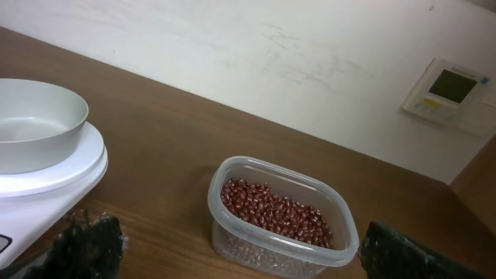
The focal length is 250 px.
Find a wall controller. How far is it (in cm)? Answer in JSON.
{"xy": [450, 99], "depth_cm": 55.5}
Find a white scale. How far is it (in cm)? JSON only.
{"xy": [40, 193], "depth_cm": 23.9}
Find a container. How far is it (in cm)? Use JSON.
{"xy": [43, 111], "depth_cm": 29.3}
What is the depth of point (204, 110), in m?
0.56
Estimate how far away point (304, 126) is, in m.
0.63
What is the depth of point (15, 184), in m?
0.22
